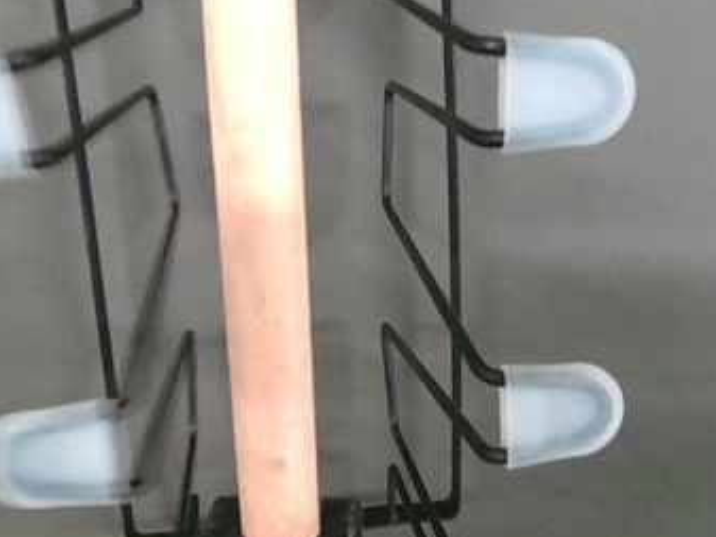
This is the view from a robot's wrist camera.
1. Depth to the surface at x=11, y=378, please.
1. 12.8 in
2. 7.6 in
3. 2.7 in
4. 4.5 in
1.
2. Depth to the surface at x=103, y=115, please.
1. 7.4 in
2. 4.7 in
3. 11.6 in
3.
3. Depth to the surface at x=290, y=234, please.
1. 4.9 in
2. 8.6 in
1.
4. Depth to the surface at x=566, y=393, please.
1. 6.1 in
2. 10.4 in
1.
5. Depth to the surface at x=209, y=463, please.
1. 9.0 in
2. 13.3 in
2.
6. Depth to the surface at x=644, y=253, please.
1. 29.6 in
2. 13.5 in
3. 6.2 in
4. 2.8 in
2.
